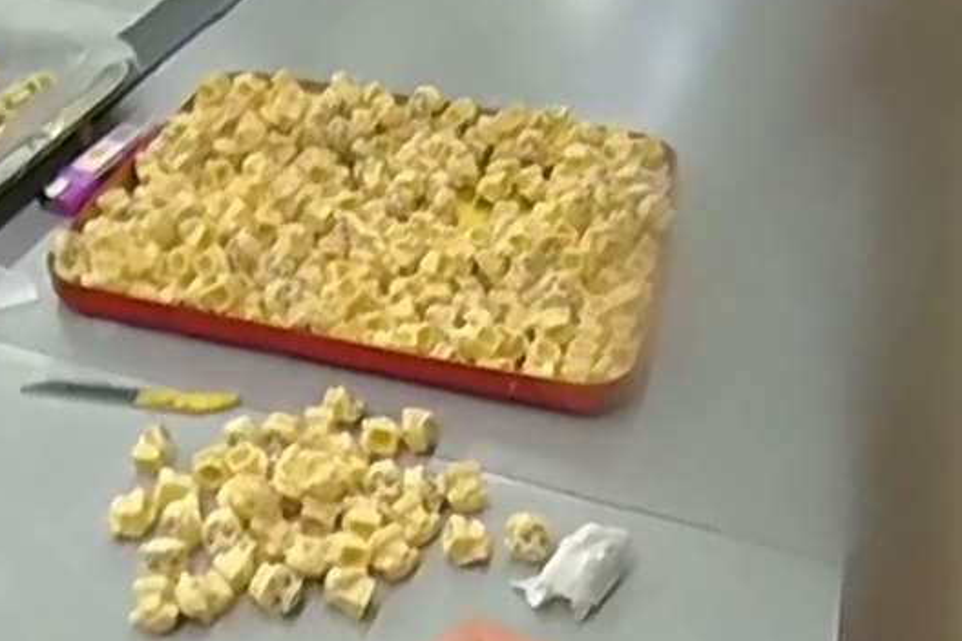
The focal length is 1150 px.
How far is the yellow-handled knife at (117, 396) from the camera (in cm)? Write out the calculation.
Opposite edges: (23, 386), (237, 406)
Actual size parallel to the image plane ≈ 8.2 cm
Apparent size = √((237 − 23)² + (406 − 386)²) = 215 px
Distance = focal length × actual size ÷ apparent size = 1150 × 8.2 ÷ 215 = 43.9 cm
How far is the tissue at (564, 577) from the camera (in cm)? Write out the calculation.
Opposite edges: (533, 609), (624, 529)
Actual size parallel to the image plane ≈ 3.9 cm
Apparent size = √((624 − 533)² + (609 − 529)²) = 121 px
Distance = focal length × actual size ÷ apparent size = 1150 × 3.9 ÷ 121 = 37.1 cm
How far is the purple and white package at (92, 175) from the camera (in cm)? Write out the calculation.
Opposite edges: (150, 122), (60, 214)
Actual size parallel to the image plane ≈ 6.2 cm
Apparent size = √((150 − 60)² + (214 − 122)²) = 129 px
Distance = focal length × actual size ÷ apparent size = 1150 × 6.2 ÷ 129 = 55.3 cm
